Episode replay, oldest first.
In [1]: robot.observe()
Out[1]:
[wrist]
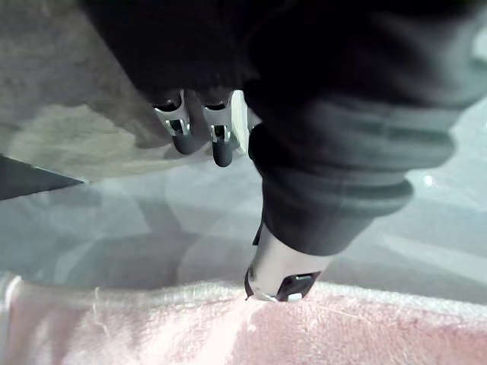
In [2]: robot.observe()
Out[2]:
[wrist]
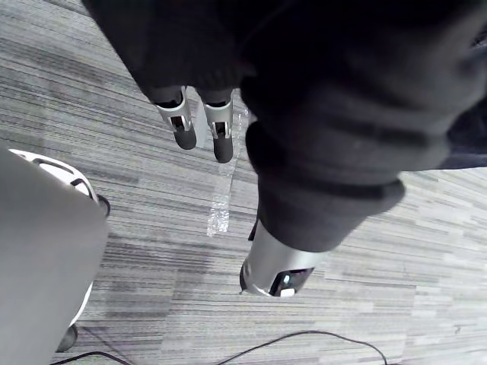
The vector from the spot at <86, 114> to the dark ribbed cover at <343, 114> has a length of 0.619 m.
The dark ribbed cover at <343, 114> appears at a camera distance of 0.059 m.
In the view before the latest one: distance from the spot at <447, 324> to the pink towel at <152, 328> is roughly 0.181 m
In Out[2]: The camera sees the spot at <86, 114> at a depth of 0.516 m.
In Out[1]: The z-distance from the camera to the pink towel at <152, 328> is 0.150 m.
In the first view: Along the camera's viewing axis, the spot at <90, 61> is 0.075 m out.
